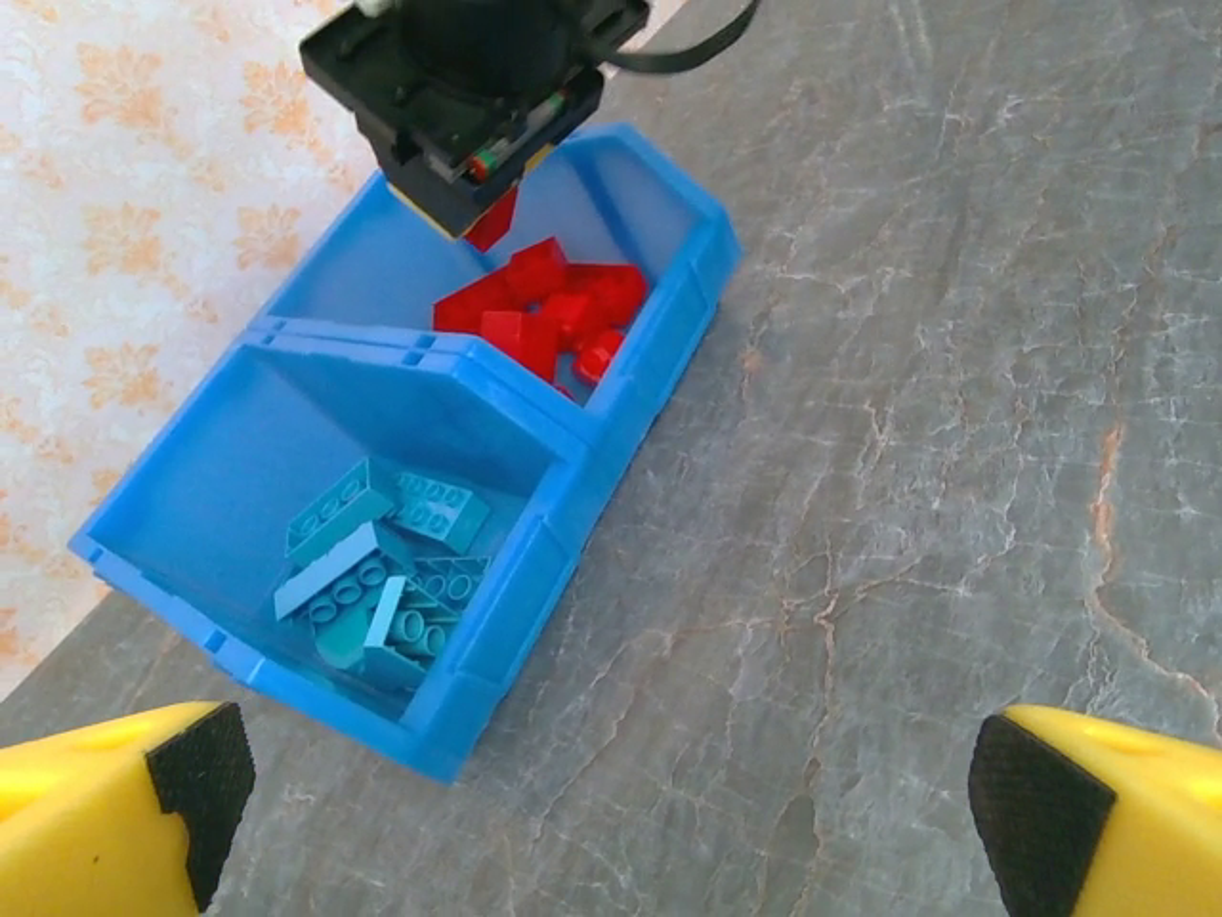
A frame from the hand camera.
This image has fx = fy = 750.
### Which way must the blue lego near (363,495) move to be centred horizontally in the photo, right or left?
right

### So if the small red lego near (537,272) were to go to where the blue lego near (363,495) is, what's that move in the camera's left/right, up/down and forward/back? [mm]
left 87 mm, down 135 mm, back 64 mm

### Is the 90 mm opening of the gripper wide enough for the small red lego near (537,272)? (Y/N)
Y

